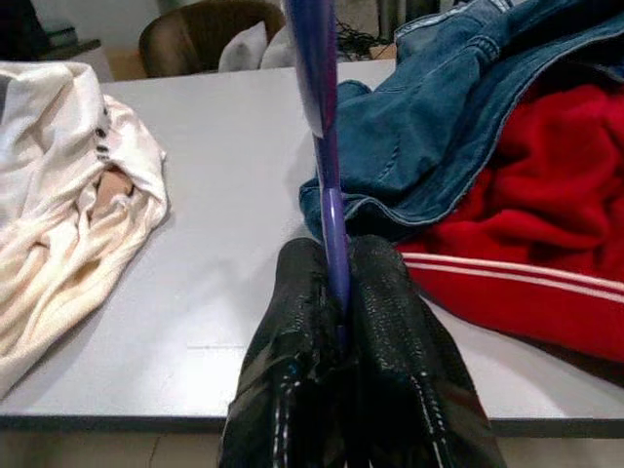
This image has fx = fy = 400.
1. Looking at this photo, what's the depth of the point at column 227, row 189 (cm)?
roughly 37.7cm
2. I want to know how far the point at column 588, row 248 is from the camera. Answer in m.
roughly 0.212m
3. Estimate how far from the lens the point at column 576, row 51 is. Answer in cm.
roughly 24.9cm
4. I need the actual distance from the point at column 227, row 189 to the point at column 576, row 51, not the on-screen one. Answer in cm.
roughly 29.2cm
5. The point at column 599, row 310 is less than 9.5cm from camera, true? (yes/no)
no
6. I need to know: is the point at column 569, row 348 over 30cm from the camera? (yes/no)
no
